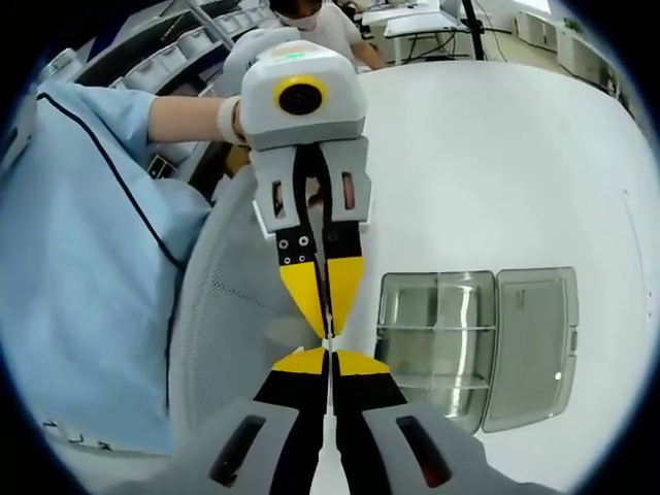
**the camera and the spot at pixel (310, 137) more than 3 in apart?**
Yes

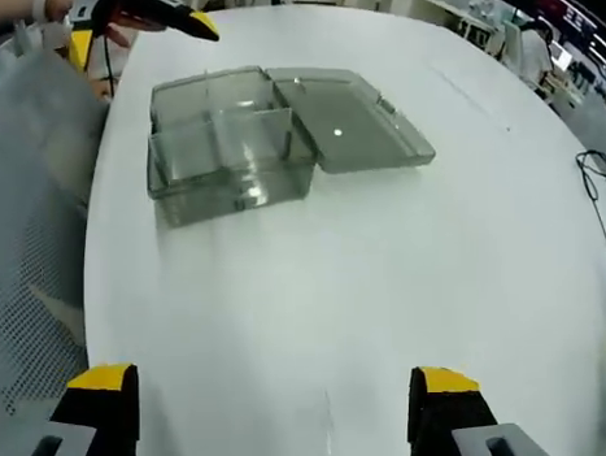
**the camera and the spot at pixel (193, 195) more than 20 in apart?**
No

